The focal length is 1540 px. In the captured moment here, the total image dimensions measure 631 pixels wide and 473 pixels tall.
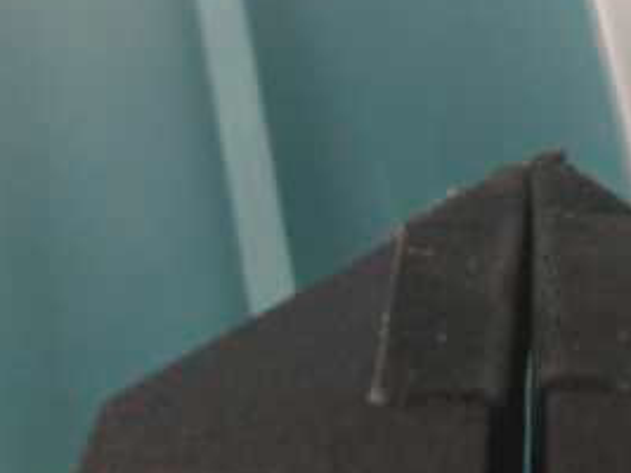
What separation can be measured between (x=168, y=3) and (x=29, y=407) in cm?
10.7

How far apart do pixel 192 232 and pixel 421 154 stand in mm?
60

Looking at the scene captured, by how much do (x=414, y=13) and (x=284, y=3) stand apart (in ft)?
0.108

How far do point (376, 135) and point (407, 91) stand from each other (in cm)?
1.4

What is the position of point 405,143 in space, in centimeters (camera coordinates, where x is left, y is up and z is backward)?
(-2.2, 2.3, -38.0)

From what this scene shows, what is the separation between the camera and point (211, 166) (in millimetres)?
389

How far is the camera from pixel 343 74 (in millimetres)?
383

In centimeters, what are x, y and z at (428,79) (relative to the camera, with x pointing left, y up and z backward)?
(-2.8, 3.9, -38.0)

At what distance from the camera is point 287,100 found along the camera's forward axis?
0.385 meters

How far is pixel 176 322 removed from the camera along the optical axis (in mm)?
385

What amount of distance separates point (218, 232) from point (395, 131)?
0.051 meters

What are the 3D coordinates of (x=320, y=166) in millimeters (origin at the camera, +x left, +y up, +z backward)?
(-1, 17, -383)

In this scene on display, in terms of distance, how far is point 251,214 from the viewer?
1.263 feet

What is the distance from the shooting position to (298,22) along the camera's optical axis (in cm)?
38.6

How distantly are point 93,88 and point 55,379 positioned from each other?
0.073m

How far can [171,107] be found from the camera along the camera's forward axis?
0.392 m

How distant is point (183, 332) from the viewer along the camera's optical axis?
0.384m

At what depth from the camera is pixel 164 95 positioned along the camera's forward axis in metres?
0.393
